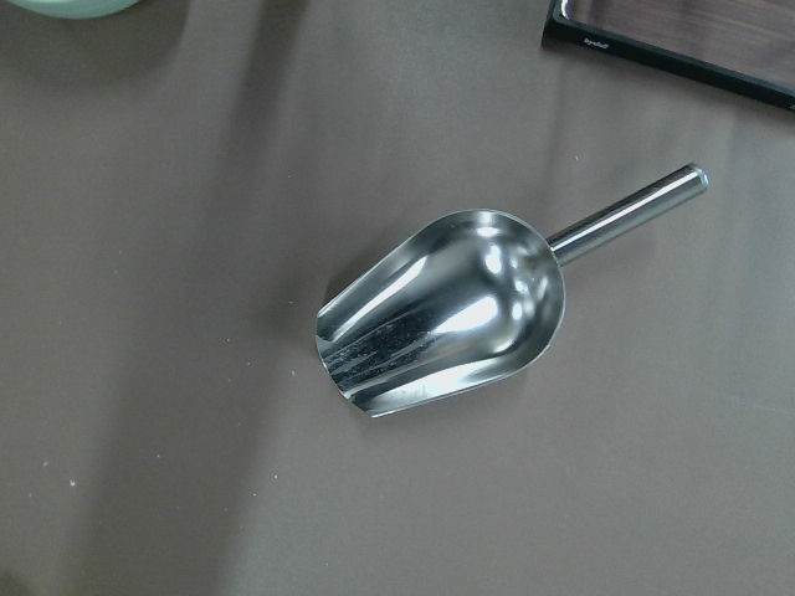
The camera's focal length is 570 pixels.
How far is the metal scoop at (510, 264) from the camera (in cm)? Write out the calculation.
True span ≈ 8.3 cm
Endpoints: (474, 209), (554, 330)
Span in pixels = √((554 - 474)² + (330 - 209)²) = 145 px
Distance = focal length · true span / span in pixels = 570 · 8.3 / 145 = 32.6 cm
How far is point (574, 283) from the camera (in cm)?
36.6
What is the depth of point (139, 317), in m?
0.346
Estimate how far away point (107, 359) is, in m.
0.343
